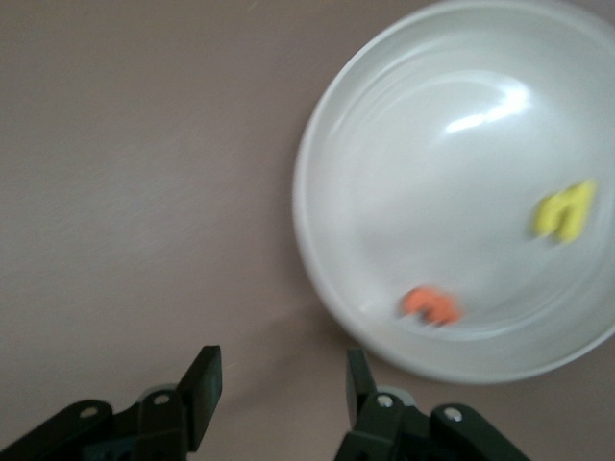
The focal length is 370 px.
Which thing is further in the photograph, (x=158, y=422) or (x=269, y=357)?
(x=269, y=357)

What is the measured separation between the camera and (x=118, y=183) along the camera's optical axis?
0.724ft

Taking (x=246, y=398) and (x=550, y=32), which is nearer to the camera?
(x=550, y=32)

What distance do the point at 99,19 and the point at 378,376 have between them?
0.27m

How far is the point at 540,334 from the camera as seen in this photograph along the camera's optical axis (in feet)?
0.68

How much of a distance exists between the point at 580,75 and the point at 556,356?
15.1cm

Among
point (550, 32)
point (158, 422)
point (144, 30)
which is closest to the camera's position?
point (158, 422)

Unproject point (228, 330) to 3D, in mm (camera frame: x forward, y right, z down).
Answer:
(223, -49, 59)

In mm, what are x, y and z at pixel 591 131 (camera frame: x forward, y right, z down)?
(202, 154, -55)

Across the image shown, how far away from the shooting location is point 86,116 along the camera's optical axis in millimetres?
219

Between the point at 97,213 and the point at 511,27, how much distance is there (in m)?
0.25

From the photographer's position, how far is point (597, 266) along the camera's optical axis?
0.674 feet

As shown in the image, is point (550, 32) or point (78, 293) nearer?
point (550, 32)

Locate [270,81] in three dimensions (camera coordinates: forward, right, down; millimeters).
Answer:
(215, -23, -88)

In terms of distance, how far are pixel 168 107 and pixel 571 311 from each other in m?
0.26

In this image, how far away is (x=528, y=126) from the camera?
0.21m

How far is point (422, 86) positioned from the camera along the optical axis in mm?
206

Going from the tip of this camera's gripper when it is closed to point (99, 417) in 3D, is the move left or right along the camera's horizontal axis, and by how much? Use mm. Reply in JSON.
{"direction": "left", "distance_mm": 48}

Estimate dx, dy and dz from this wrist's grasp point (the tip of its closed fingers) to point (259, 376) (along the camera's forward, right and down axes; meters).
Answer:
(0.060, -0.019, 0.027)

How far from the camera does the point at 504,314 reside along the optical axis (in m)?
0.21

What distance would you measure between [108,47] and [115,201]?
9.0 cm

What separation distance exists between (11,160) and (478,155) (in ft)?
0.90

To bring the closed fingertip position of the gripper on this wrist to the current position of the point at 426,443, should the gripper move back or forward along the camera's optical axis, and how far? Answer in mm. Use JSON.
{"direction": "back", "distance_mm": 62}

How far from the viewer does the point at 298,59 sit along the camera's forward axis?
0.702 feet

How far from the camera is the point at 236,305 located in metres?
0.22

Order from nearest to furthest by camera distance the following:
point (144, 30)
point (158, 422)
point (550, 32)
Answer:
point (158, 422), point (550, 32), point (144, 30)

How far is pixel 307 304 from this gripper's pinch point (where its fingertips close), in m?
0.06
